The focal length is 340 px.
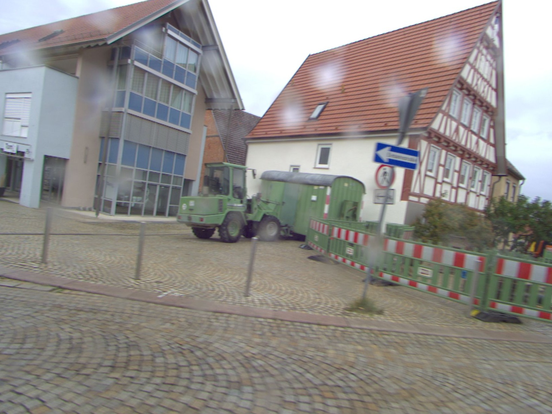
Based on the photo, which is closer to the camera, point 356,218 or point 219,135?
point 356,218

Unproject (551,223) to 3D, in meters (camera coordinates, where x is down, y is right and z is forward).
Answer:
(0.73, 12.47, 15.19)

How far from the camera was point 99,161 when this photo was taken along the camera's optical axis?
70.6 feet

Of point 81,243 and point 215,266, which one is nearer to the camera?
point 215,266

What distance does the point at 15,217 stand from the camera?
43.5ft

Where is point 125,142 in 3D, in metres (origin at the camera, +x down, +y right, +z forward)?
(-3.70, -8.97, 20.59)

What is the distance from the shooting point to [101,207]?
69.4ft

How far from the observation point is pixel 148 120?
2146 centimetres

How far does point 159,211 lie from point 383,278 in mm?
23478

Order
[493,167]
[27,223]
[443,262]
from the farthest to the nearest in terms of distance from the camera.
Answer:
[493,167]
[27,223]
[443,262]

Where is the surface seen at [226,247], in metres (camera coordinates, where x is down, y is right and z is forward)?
(1.20, -1.52, 10.54)

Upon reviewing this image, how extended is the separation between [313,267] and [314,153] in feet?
34.5

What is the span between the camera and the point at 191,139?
27686 millimetres

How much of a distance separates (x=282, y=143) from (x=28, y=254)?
15.1 meters

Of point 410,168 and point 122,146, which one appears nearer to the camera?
point 410,168

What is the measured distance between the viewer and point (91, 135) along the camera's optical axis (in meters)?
20.9

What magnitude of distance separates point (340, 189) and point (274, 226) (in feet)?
9.29

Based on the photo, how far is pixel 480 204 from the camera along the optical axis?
61.8ft

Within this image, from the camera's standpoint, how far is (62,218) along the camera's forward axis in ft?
50.9

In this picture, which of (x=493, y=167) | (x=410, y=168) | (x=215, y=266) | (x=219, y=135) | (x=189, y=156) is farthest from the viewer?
(x=219, y=135)

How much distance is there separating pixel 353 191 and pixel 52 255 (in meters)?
10.2

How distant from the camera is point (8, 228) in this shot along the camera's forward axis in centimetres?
986

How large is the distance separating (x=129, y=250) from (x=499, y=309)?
7682 millimetres
